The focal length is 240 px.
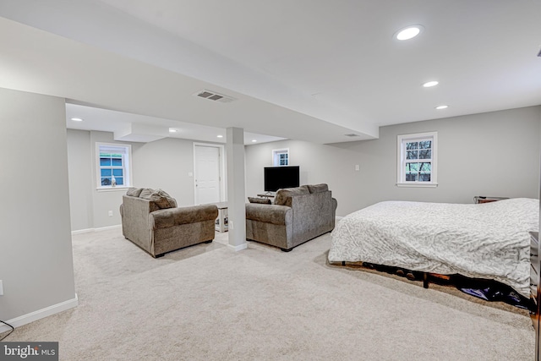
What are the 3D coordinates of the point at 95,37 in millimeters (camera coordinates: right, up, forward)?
(-1011, 827, 1361)

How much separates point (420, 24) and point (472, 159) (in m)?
3.91

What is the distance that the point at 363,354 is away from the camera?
1.61 meters

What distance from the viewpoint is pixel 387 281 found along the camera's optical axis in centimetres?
267

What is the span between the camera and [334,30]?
66.6 inches

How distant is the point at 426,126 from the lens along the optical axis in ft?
15.8

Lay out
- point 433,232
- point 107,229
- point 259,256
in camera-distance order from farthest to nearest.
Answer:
point 107,229
point 259,256
point 433,232

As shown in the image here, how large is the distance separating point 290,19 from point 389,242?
2.43 metres

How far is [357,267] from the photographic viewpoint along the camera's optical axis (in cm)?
302

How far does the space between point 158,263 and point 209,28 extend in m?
3.00

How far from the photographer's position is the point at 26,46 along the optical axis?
1.34 meters

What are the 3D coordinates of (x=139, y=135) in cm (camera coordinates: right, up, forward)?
(-274, 94, 493)

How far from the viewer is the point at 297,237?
3.85 m

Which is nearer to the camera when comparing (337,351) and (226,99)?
(337,351)

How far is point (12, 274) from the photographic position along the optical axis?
1.97m

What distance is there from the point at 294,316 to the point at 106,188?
5324 mm

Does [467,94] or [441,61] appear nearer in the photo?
[441,61]

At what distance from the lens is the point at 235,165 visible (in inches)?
149

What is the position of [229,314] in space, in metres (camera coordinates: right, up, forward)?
(-0.36, -1.19, 2.09)

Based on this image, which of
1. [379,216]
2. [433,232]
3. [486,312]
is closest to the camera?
[486,312]

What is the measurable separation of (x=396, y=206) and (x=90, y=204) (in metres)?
6.15

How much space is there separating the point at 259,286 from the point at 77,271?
7.99 feet

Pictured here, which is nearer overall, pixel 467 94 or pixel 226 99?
pixel 226 99
